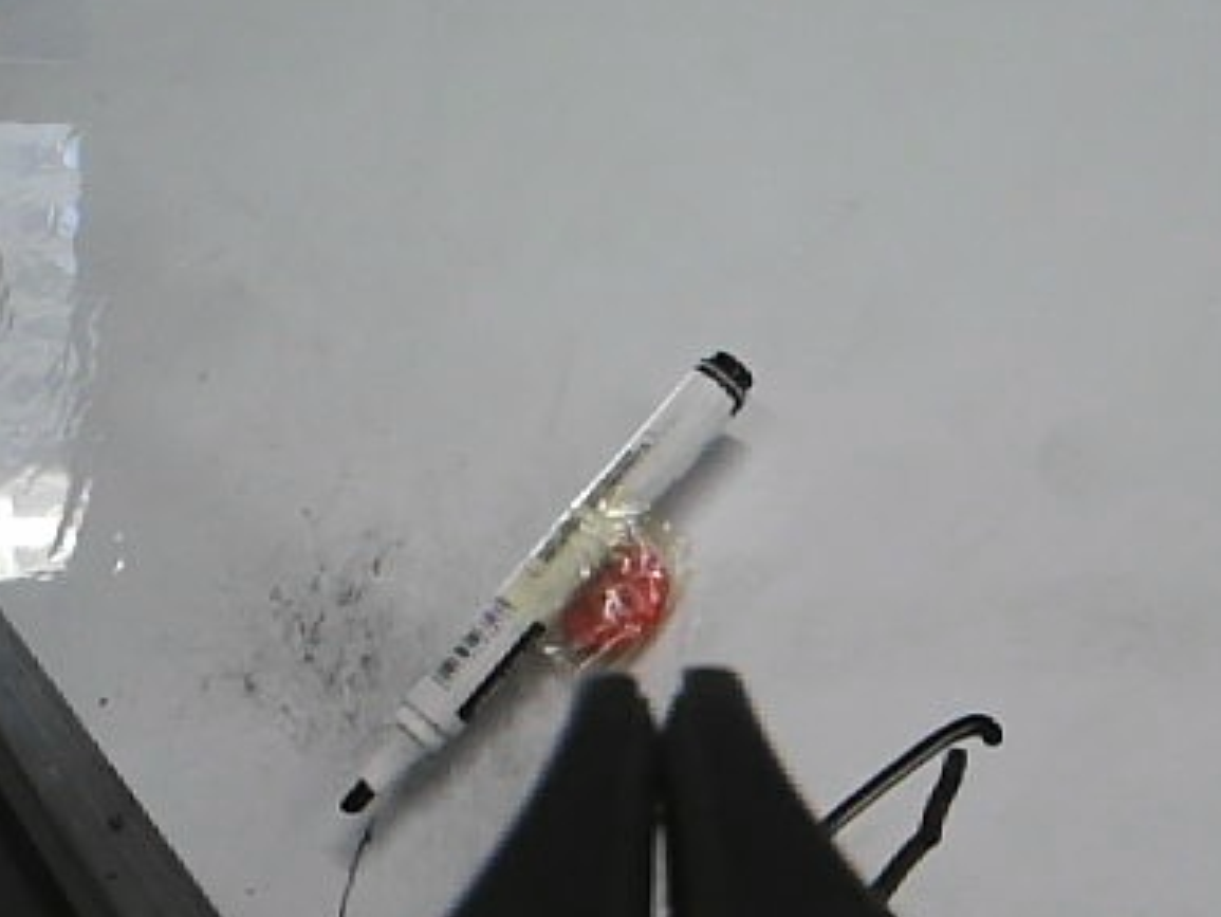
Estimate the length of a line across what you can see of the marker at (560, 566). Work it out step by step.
Real size ~ 13.9 cm
Edge pixels: (346, 813), (737, 363)
Apparent size = sqrt((737 - 346)**2 + (813 - 363)**2) = 596 px
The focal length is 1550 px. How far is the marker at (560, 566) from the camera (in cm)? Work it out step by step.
Distance = focal length * real size / apparent size = 1550 * 13.9 / 596 = 36.1 cm
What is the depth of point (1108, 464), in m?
0.347
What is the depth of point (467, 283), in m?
0.487
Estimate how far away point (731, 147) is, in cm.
47.6
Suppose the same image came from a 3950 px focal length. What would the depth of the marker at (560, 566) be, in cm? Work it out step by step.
Distance = focal length * real size / apparent size = 3950 * 13.9 / 596 = 92.1 cm
